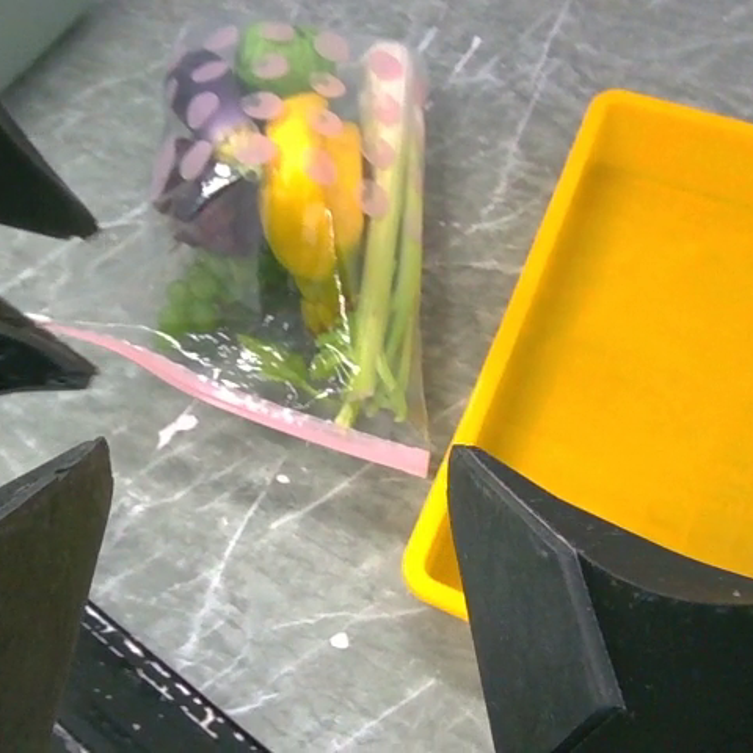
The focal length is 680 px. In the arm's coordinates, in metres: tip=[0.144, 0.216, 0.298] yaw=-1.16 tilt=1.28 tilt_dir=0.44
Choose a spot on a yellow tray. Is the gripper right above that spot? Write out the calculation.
Yellow tray: at (716, 396)
Where the gripper would land: (358, 593)
Gap right in the picture ≈ 0.236 m
Gap up in the picture ≈ 0.119 m
Picture right, in the arm's axes = (cos(yaw), sin(yaw)) = (cos(-1.16), sin(-1.16)) = (0.399, -0.917)
Picture up, in the arm's axes = (-sin(yaw), cos(yaw)) = (0.917, 0.399)
Move = gap right * picture right + gap up * picture up = 0.236 * (0.399, -0.917) + 0.119 * (0.917, 0.399) = (0.203, -0.169) m
Target = tip + move = (0.144, 0.216) + (0.203, -0.169) = (0.347, 0.047) m
Length of the move = sqrt(0.203^2 + (-0.169)^2) = 0.264 m
Lined up (within 0.02 m)? 0.264 >= 0.02, so no
